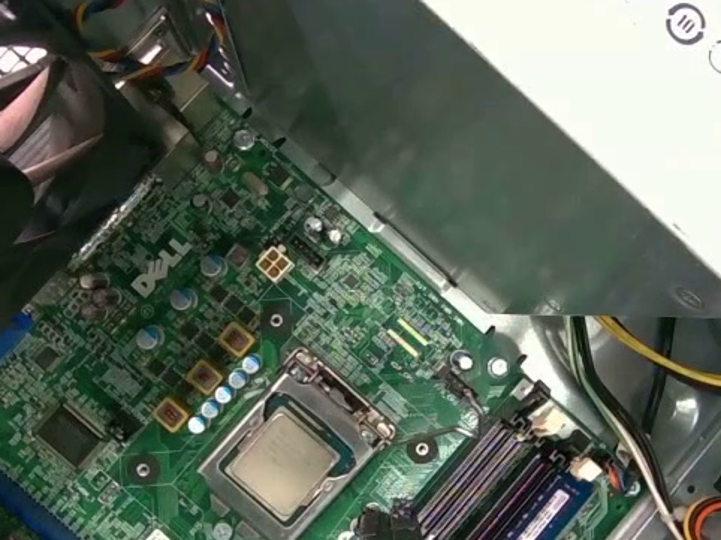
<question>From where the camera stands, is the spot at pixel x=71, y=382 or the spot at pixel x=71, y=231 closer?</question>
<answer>spot at pixel x=71, y=231</answer>
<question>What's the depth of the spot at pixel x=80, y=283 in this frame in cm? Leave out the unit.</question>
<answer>21.2</answer>
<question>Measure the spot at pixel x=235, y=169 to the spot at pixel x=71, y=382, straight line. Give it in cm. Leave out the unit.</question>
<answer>10.2</answer>
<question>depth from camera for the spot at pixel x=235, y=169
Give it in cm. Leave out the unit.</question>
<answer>23.0</answer>
